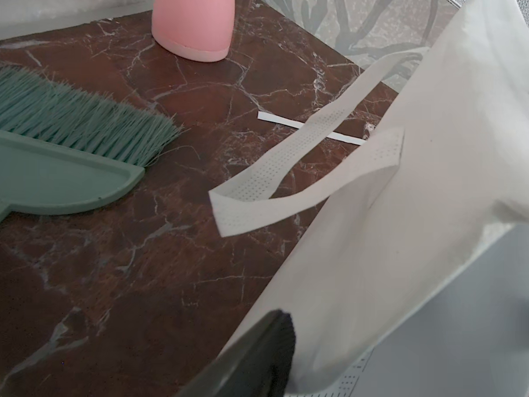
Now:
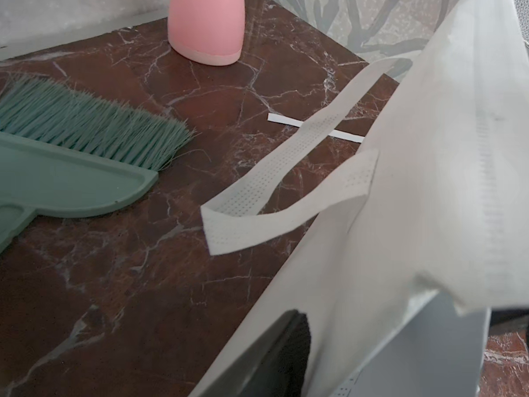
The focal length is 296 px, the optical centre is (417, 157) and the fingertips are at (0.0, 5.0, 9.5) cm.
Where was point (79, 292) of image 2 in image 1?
[59, 294]
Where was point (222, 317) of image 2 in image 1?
[216, 317]
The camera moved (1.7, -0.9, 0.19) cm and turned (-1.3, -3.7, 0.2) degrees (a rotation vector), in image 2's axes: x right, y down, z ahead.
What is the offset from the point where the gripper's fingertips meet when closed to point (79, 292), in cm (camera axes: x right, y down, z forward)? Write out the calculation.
Match in image 1: (59, 294)
Lens distortion: small
Corrected for the turn = (59, 294) rotated by (1.3, 3.7, -0.2) degrees = (106, 278)
Parallax in x = 106 - 79 = 27 px
Pixels from centre = 106 - 417 = -311 px
Depth = (focal length * move right - pixels from centre * move ahead) / parallax = (296 * 1.7 - (-311) * 0.19) / 27 = (503.2 - (-59.09)) / 27 = 562.29 / 27 = 20.8 cm
Right of the camera: about -23.9 cm
Down from the camera: about 9.0 cm
From the fingertips = (right, down, depth) - fingertips = (-23.9, 9.0, 20.8) - (0.0, 5.0, 9.5) = (-23.9, 4.0, 11.3) cm
Between the fingers? no
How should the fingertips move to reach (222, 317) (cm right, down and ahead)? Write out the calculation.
Match in image 1: (216, 317)
Lens distortion: small
Corrected for the turn = (216, 317) rotated by (1.3, 3.7, -0.2) degrees = (245, 303)
Parallax in x = 245 - 222 = 23 px
Pixels from centre = 245 - 417 = -172 px
Depth = (focal length * move right - pixels from centre * move ahead) / parallax = (296 * 1.7 - (-172) * 0.19) / 23 = (503.2 - (-32.68)) / 23 = 535.88 / 23 = 23.3 cm
Right of the camera: about -15.5 cm
Down from the camera: about 11.8 cm
From the fingertips = (right, down, depth) - fingertips = (-15.5, 11.8, 23.3) - (0.0, 5.0, 9.5) = (-15.5, 6.8, 13.8) cm
Between the fingers? no
